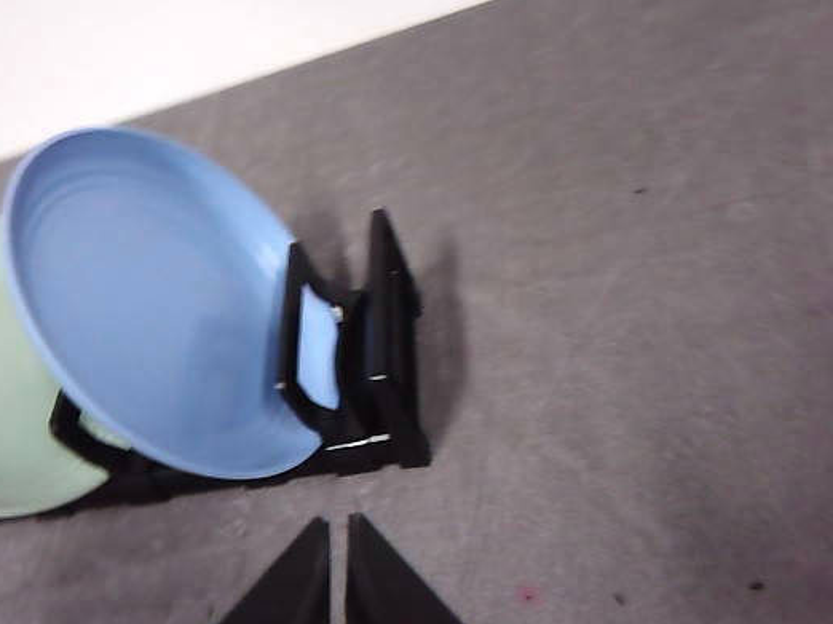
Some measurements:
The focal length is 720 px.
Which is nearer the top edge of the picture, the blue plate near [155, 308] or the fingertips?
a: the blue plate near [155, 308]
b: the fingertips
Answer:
a
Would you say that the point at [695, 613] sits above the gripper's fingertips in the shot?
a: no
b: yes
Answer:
a
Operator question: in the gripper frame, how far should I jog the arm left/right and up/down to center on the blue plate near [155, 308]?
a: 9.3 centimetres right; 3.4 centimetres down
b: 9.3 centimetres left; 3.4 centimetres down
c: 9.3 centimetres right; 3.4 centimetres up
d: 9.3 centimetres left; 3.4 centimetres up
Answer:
b
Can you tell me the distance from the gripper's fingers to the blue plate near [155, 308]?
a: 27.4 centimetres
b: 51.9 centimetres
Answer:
a
